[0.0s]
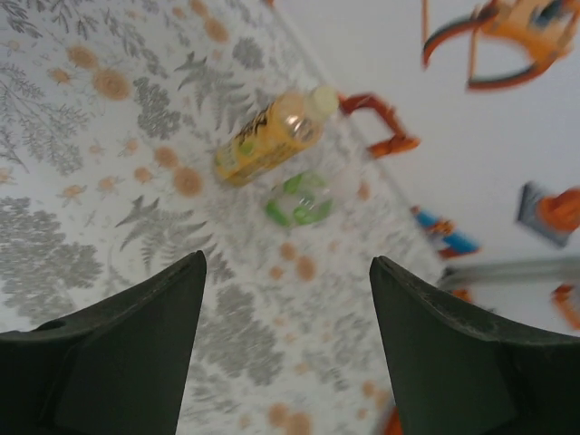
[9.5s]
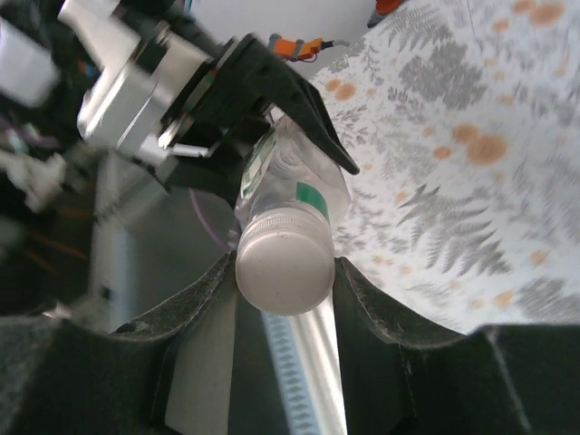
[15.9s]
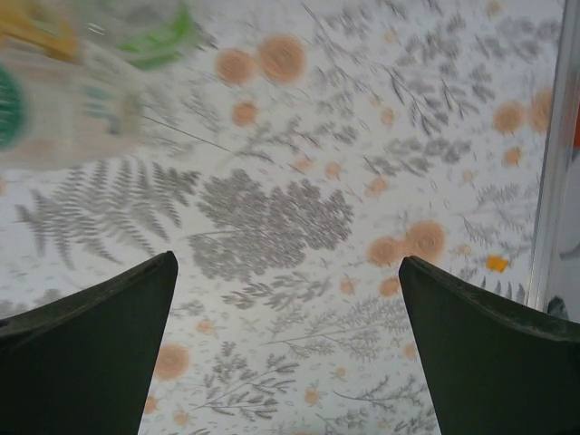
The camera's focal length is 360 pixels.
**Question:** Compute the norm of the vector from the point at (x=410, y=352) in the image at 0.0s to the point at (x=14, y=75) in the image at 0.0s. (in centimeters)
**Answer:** 46.8 cm

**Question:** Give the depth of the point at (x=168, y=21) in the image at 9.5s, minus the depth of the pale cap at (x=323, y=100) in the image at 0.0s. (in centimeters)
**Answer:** -9.6 cm

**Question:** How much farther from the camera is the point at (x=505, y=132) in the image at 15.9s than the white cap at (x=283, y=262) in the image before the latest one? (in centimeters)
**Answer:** 21.2 cm

